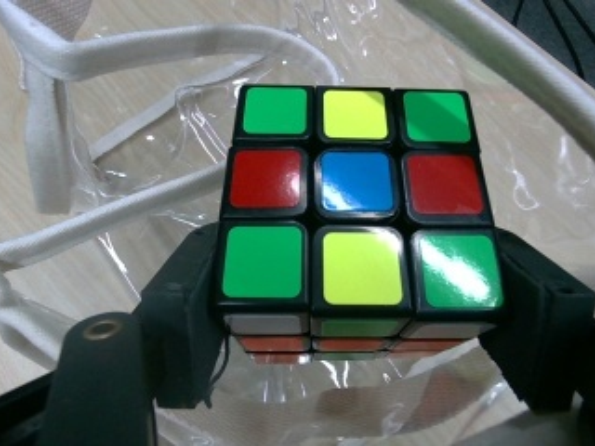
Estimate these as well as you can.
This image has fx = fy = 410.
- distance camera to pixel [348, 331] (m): 0.082
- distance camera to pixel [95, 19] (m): 0.315
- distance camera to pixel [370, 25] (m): 0.322
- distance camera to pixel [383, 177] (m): 0.085
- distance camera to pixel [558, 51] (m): 1.129
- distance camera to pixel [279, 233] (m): 0.080
